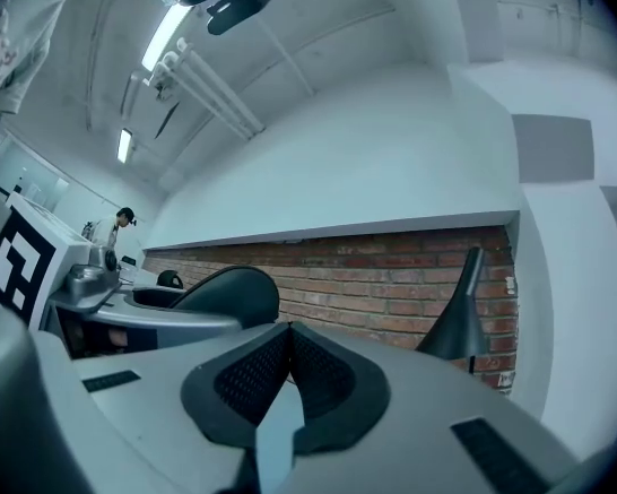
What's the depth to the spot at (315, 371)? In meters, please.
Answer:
~0.083 m
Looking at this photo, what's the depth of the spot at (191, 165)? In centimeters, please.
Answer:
~288.5 cm
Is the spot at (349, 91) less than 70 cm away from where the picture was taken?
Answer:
no
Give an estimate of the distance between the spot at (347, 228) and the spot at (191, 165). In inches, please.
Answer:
~147.1 in
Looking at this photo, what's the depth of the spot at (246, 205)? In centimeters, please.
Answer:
~119.7 cm
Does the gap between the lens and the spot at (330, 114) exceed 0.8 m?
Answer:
yes
